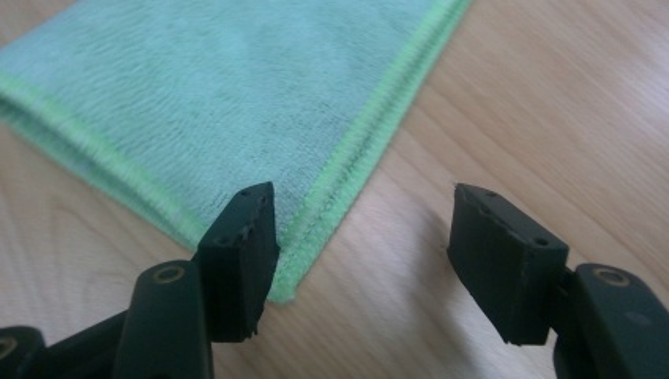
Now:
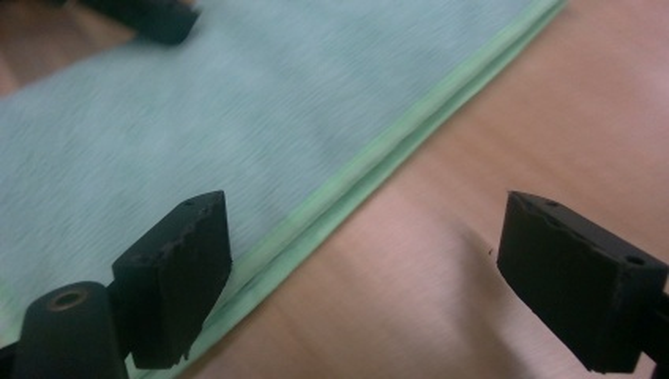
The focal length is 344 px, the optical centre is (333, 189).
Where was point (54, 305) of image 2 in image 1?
on the gripper
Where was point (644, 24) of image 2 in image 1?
out of view
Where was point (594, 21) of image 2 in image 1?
out of view
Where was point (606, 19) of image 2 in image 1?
out of view
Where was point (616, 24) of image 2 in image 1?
out of view
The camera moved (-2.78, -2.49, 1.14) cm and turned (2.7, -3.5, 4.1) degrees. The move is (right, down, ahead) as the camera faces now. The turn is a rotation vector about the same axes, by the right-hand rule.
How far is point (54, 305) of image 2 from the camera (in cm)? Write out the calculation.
In image 1: it moves with the camera, so can't triangulate
Depth by eye ≈ 5.5 cm
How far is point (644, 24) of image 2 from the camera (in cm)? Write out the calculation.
In image 1: out of view, so can't triangulate
Depth by eye ≈ 14.4 cm
